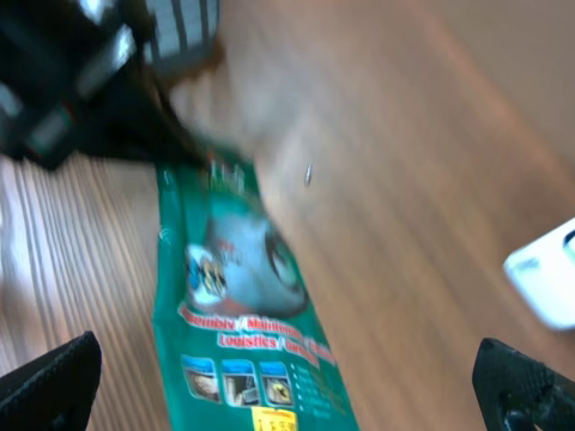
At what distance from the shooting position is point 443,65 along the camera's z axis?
548 millimetres

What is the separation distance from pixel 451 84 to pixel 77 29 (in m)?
0.490

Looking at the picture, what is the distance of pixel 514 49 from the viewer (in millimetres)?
483

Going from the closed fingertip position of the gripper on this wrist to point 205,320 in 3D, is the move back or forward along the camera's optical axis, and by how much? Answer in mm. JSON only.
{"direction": "forward", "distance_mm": 83}

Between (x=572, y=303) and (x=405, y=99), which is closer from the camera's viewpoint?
(x=572, y=303)

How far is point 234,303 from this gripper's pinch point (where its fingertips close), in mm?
103

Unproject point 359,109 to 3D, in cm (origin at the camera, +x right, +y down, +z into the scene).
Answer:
(9.6, -14.0, 51.1)

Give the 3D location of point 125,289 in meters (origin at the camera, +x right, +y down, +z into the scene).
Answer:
(-0.170, 0.077, 0.406)

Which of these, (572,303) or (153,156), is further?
(572,303)

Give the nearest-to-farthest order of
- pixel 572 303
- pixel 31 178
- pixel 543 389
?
pixel 543 389 → pixel 572 303 → pixel 31 178

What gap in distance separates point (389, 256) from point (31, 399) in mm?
402

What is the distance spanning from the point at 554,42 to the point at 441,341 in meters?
0.360

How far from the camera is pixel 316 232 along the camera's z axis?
0.443m

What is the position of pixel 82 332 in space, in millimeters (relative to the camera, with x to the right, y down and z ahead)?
(-206, 117, 388)

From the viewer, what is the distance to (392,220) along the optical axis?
1.491 feet

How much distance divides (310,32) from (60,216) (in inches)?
16.11

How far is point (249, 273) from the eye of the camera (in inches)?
8.46

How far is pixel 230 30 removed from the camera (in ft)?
1.801

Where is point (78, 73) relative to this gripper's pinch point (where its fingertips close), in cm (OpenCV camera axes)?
(-10.0, -10.3, 9.0)

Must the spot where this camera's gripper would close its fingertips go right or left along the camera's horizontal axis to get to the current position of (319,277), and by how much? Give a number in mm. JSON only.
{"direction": "right", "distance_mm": 35}

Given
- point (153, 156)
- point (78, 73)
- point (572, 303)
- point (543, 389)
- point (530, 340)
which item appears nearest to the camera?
point (543, 389)

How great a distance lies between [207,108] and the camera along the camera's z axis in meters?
0.498

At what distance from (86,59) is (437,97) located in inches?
18.25

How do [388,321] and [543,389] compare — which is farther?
[388,321]

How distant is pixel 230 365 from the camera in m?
0.169

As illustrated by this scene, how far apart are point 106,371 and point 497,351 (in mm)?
386

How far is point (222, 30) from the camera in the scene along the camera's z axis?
21.58 inches
